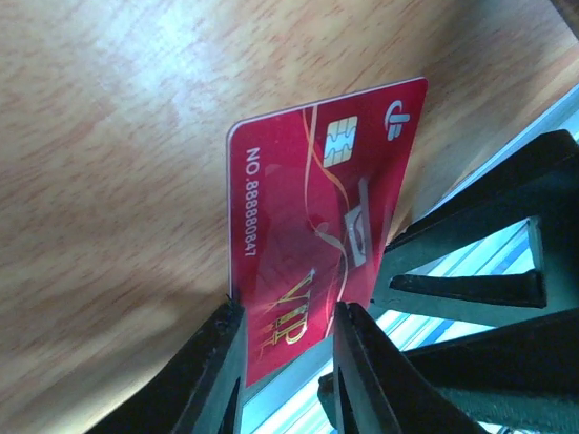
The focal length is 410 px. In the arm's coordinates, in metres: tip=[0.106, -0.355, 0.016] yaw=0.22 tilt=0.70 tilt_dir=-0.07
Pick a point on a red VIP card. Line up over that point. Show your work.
Red VIP card: pixel (316, 170)
Going straight down, the gripper lands at: (265, 297)
Gap right in the picture ≈ 0.014 m
Gap up in the picture ≈ 0.033 m
Picture right, in the arm's axes = (cos(yaw), sin(yaw)) = (cos(0.22), sin(0.22)) = (0.976, 0.218)
Picture up, in the arm's axes = (-sin(yaw), cos(yaw)) = (-0.218, 0.976)
Move = gap right × picture right + gap up × picture up = 0.014 × (0.976, 0.218) + 0.033 × (-0.218, 0.976) = (0.006, 0.035) m
New position = tip + move = (0.106, -0.355) + (0.006, 0.035) = (0.112, -0.320) m
Distance to move = √(0.006² + 0.035²) = 0.036 m
Lined up before the move (within 0.02 m)? 0.036 ≥ 0.02, so no
